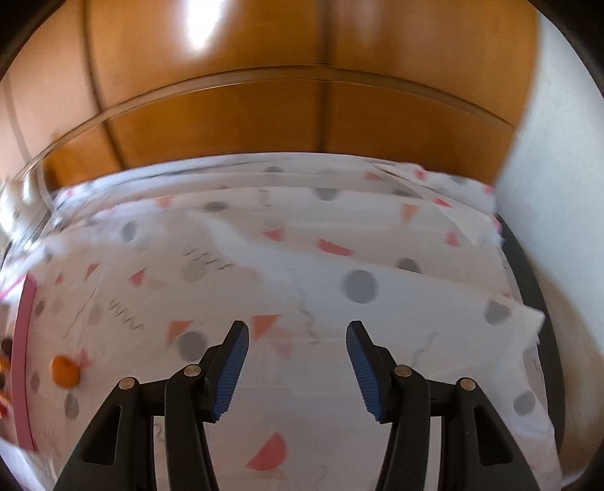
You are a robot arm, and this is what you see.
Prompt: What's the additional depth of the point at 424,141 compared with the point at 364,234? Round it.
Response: Approximately 4 cm

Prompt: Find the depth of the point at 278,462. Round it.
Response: Approximately 13 cm

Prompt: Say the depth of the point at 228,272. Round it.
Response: Approximately 23 cm

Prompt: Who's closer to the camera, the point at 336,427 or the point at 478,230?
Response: The point at 336,427

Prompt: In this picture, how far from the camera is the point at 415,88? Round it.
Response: Approximately 23 cm

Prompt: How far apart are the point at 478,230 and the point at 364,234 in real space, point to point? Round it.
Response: Approximately 17 cm

